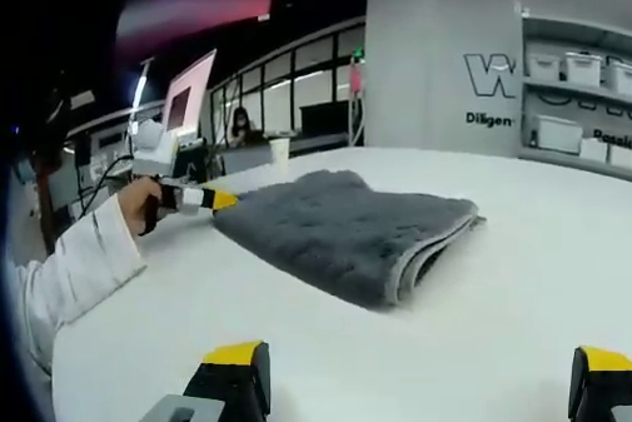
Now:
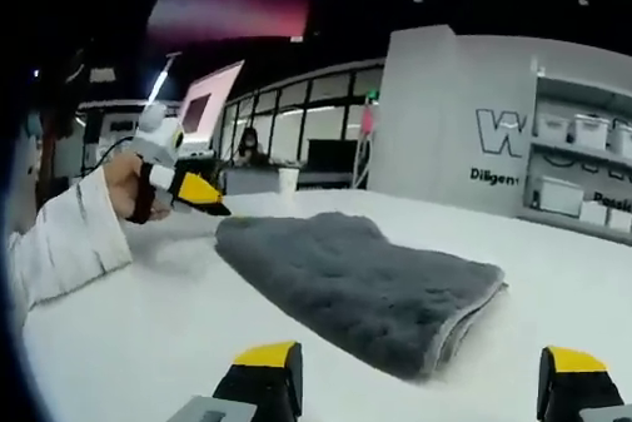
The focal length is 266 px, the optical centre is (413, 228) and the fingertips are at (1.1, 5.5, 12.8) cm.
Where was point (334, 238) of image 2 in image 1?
[320, 194]
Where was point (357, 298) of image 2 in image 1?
[329, 241]
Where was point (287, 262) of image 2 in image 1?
[273, 221]
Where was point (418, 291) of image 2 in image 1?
[387, 229]
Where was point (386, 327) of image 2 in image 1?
[353, 263]
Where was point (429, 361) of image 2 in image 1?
[390, 290]
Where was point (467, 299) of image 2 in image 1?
[430, 232]
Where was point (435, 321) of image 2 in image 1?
[395, 253]
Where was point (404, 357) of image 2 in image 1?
[368, 288]
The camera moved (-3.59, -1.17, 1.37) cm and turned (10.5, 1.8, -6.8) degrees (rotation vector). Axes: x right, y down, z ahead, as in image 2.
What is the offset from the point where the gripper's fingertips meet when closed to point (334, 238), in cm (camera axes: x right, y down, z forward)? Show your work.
Match in image 1: (320, 194)
Lens distortion: too large to triangulate
Depth by eye: about 30.8 cm
Right of the camera: about -9.4 cm
Down from the camera: about 1.3 cm
From the fingertips = (right, down, depth) - fingertips = (-9.4, 1.3, 30.8) - (1.1, 5.5, 12.8) = (-10.5, -4.2, 18.0) cm
Would closing now pinch that exact spot? no
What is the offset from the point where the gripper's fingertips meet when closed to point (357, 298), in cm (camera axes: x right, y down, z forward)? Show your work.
Match in image 1: (329, 241)
Lens distortion: small
Corrected for the turn = (329, 241) rotated by (-10.5, -1.8, 6.8) degrees = (314, 280)
Shift in x = 314 - 357 = -43 px
Pixels from centre = 314 - 413 = -99 px
Depth = (focal length * move right - pixels from centre * move ahead) / shift = (266 * (-3.59) - (-99) * 1.37) / (-43) = (-954.94 - (-135.63)) / (-43) = -819.31 / (-43) = 19.1 cm
Right of the camera: about -4.2 cm
Down from the camera: about 5.3 cm
From the fingertips = (right, down, depth) - fingertips = (-4.2, 5.3, 19.1) - (1.1, 5.5, 12.8) = (-5.3, -0.2, 6.3) cm
Would closing now pinch that exact spot? no
